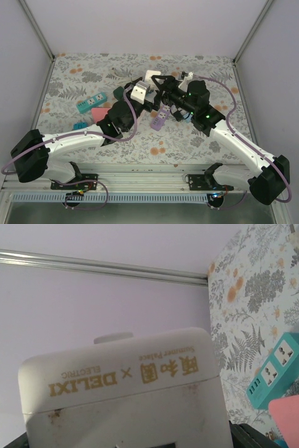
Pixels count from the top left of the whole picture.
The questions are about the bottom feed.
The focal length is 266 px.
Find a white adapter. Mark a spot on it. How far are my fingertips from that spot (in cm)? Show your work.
Where the fingertips would meet: at (142, 441), depth ≈ 9.5 cm
White adapter: at (120, 406), depth ≈ 7.3 cm
Ahead = object depth - fingertip depth = 7.3 - 9.5 = -2.2 cm
Right of the fingertips ≈ -0.6 cm
Down from the fingertips ≈ -1.8 cm
Distance = √(ahead² + right² + down²) = √((-2.2)² + (-0.6)² + (-1.8)²) = 2.9 cm
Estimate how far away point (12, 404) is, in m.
0.673
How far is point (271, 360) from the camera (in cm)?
46.5
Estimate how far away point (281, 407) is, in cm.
41.5
